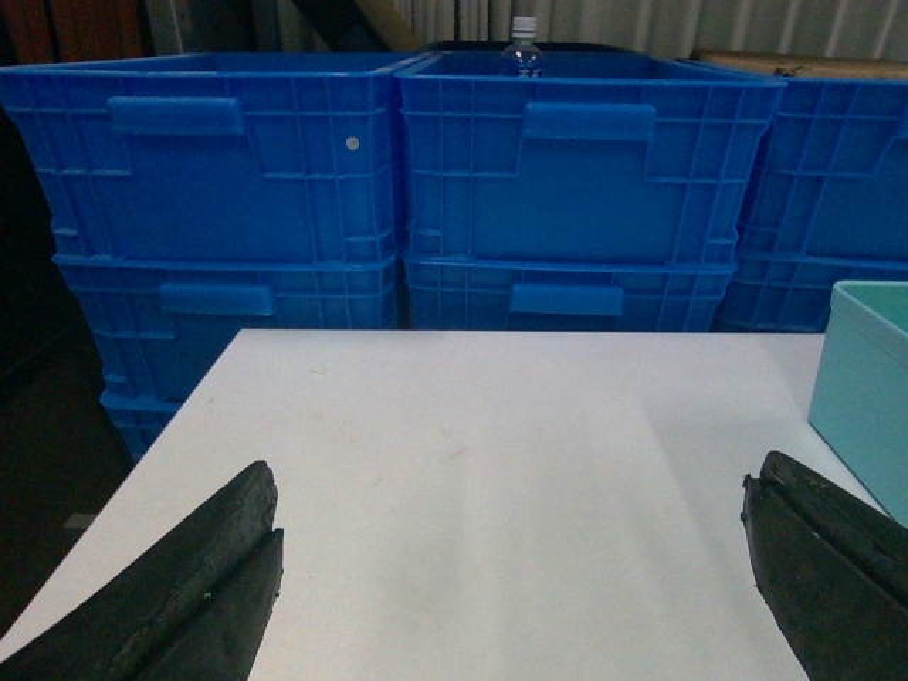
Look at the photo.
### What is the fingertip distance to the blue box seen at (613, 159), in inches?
Roughly 17.5 inches

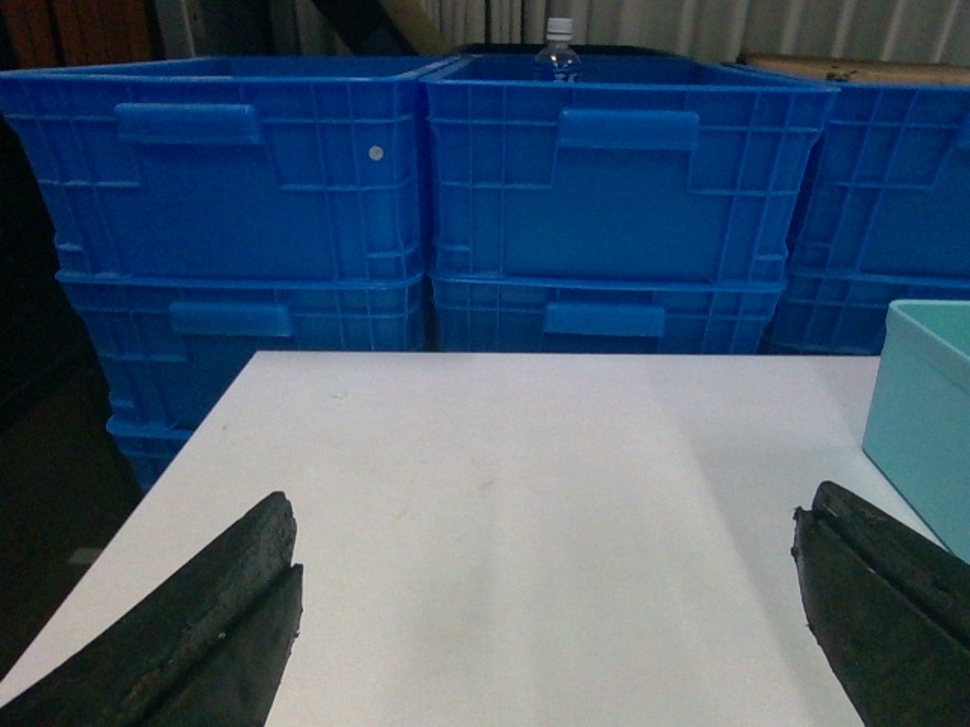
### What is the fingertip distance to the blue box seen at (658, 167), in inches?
Roughly 17.5 inches

